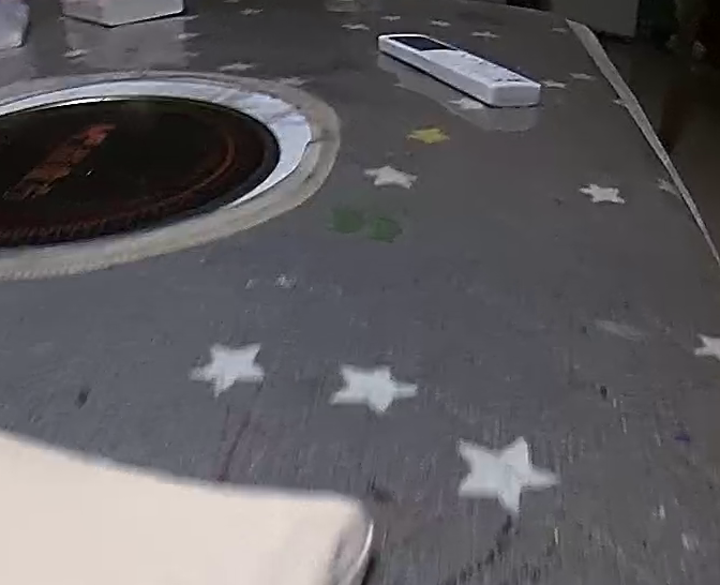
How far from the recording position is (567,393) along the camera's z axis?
26.1 cm

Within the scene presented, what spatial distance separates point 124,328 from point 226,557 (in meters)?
0.13

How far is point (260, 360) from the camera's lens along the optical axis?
0.26 m

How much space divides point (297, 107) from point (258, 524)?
1.186ft

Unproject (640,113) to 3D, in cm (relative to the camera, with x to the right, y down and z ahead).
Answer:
(21.3, -14.3, 57.1)

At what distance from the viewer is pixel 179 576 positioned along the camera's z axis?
0.16 m

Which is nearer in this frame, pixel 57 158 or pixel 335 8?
pixel 57 158

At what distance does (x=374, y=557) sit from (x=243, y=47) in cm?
53.1

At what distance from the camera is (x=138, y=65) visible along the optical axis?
0.59 metres

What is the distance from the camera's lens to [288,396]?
9.72 inches

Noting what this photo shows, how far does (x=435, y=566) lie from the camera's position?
0.632 ft

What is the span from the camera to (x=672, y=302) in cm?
32.3

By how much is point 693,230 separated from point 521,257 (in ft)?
0.39

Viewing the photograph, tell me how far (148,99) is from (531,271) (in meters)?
0.31

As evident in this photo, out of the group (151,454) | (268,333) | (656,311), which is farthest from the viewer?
(656,311)

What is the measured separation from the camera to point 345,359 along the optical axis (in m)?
0.27

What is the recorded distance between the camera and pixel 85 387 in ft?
0.80

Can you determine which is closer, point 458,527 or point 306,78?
point 458,527

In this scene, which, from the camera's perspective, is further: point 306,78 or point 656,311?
point 306,78

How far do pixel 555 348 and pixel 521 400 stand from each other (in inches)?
1.44

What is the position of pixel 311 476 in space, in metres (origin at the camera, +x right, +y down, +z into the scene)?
(-0.013, 0.051, 0.217)

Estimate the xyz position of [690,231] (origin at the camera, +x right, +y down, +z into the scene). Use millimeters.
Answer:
(172, -39, 391)

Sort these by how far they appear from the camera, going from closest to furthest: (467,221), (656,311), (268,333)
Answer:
(268,333)
(656,311)
(467,221)
